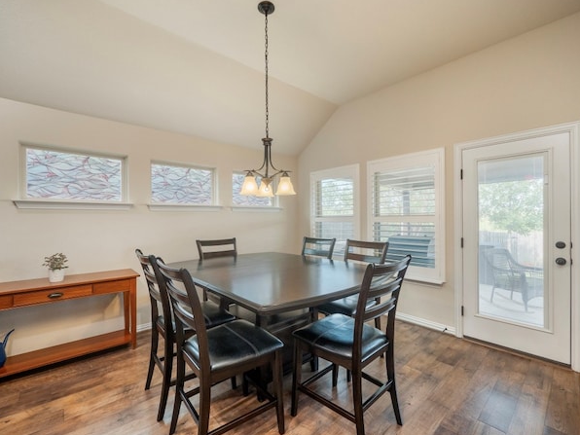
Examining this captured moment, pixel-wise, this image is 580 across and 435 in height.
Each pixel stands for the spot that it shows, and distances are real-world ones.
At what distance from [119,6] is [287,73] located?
62.2 inches

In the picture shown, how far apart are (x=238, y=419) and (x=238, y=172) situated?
3.11m

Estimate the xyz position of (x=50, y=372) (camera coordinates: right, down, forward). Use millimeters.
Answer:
(-1986, 1285, 2267)

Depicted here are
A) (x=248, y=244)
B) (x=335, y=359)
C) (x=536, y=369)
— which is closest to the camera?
(x=335, y=359)

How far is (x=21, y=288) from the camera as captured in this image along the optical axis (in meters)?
2.15

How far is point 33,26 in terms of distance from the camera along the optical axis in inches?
81.9

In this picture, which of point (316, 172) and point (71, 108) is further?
point (316, 172)

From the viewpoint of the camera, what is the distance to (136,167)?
3.04 meters

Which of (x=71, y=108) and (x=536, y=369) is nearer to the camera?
(x=536, y=369)

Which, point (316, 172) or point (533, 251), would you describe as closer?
point (533, 251)

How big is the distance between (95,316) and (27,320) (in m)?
0.50

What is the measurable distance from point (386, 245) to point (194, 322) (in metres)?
1.70

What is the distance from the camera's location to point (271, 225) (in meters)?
4.27

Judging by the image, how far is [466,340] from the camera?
268 centimetres

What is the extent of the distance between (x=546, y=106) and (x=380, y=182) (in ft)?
5.35

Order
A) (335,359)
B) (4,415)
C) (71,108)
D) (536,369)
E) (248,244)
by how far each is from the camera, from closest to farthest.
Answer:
(335,359) → (4,415) → (536,369) → (71,108) → (248,244)

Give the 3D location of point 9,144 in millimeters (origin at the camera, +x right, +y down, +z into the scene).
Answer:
(-2403, -623, 2384)

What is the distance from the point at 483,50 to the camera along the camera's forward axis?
2.61 m

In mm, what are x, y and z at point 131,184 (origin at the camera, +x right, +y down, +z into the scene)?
(-1722, -358, 3003)

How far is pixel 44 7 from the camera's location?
201cm

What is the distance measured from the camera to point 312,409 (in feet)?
5.77

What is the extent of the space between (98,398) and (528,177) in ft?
12.6

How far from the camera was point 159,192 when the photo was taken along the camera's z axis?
3.28 meters
